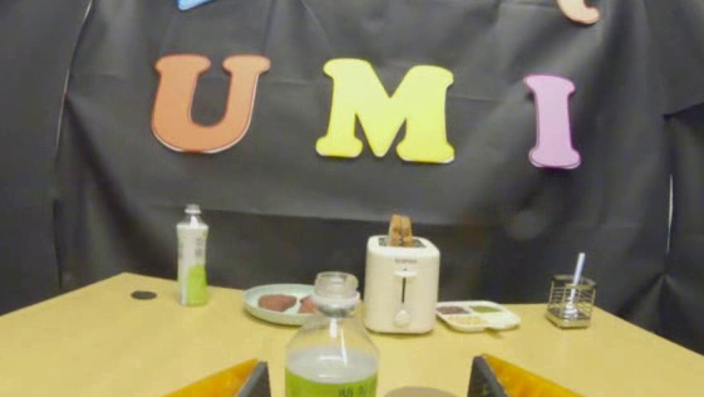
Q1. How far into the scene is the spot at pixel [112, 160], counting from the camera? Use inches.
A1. 34.5

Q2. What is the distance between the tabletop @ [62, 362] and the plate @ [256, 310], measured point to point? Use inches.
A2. 14.3

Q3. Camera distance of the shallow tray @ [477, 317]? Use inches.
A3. 28.1

